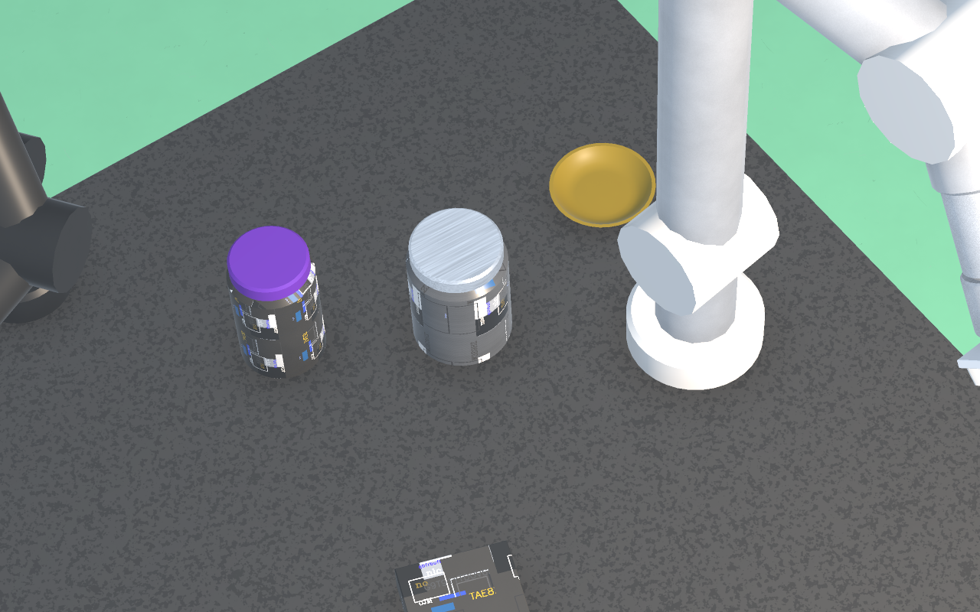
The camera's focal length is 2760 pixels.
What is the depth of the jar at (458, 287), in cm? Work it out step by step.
Actual size ≈ 12.6 cm
Opposite edges: (452, 208), (465, 365)
Size in the image = √((465 − 452)² + (365 − 208)²) = 158 px
Distance from the camera = focal length × actual size / size in the image = 2760 × 12.6 / 158 = 220.1 cm
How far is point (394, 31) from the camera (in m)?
2.33
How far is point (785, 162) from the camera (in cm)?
305.5
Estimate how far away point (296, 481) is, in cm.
207.8
